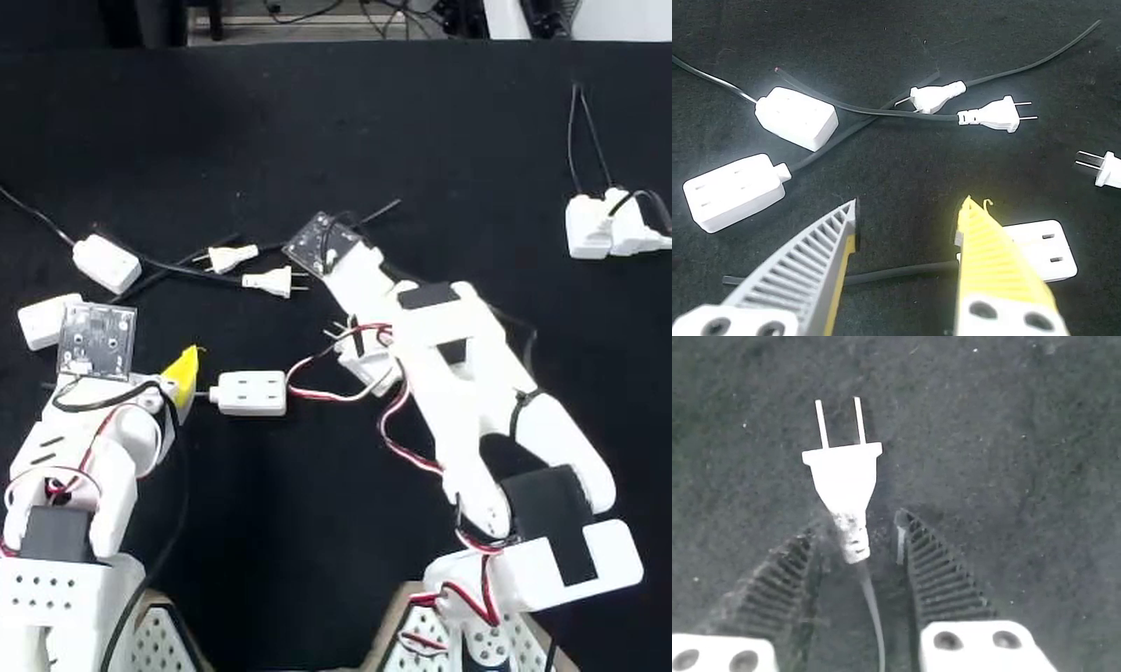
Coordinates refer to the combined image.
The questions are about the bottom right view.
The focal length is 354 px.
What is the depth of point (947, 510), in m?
0.128
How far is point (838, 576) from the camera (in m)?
0.131
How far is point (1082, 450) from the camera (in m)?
0.126
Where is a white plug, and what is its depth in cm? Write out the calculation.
Position in the image: (845, 479)
Edge pixels: (815, 490), (876, 464)
Span in the image = sqrt((876 - 815)**2 + (490 - 464)**2) = 66 px
Physical span ~ 2.1 cm
Depth = focal length * physical span / span in the image = 354 * 2.1 / 66 = 11.3 cm
